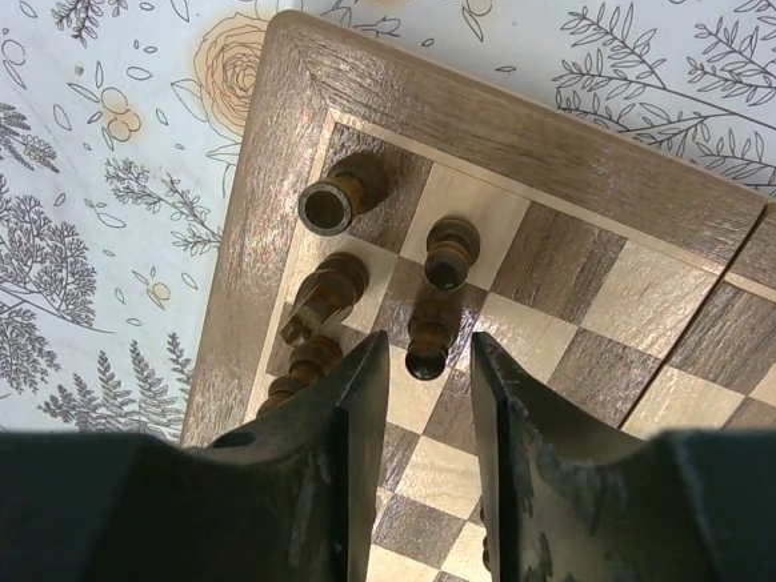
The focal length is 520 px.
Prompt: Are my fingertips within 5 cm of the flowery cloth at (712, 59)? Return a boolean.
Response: False

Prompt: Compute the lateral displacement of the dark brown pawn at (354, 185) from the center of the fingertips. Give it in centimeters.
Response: Probably 1.8 cm to the left.

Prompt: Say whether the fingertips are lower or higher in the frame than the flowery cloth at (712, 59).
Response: In the frame, the fingertips appear lower than the flowery cloth at (712, 59).

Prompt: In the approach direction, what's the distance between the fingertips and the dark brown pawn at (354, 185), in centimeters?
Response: Still 2.4 cm.

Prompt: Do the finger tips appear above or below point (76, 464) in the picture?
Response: In the picture, the finger tips are above point (76, 464).

